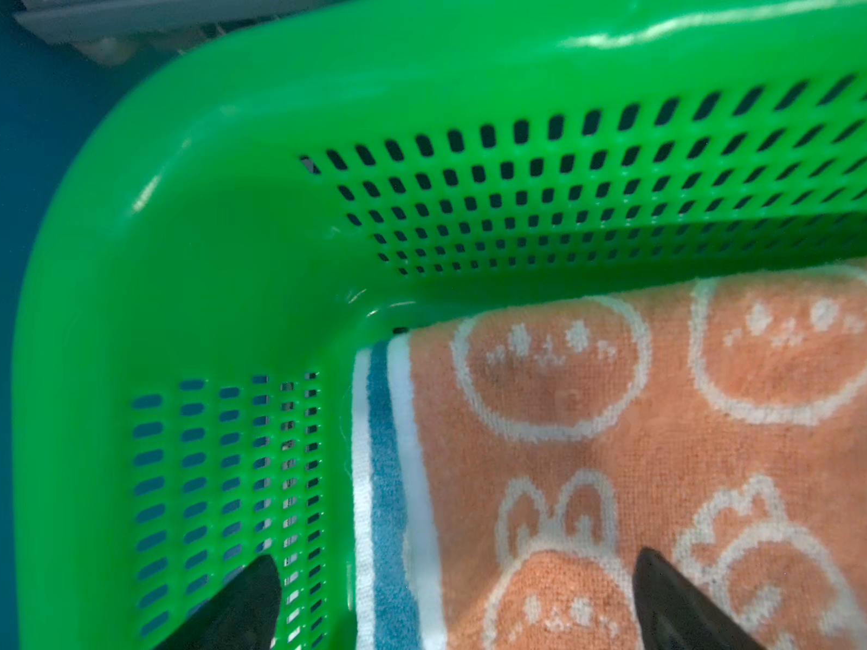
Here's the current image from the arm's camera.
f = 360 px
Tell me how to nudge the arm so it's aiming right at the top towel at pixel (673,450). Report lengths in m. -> 0.071 right; 0.004 up
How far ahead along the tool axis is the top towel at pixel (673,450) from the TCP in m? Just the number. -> 0.028
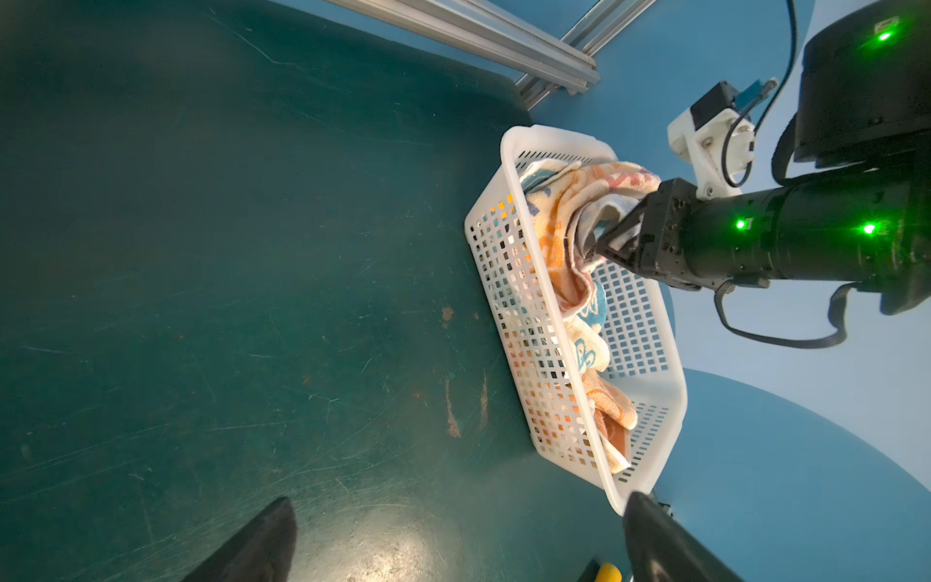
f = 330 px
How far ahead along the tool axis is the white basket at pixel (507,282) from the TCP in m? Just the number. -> 0.238
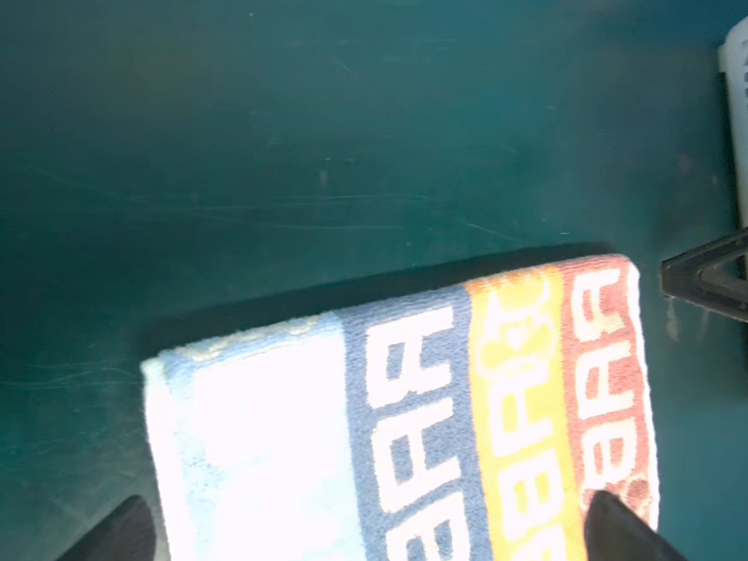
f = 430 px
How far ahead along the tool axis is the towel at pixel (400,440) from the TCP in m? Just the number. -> 0.066
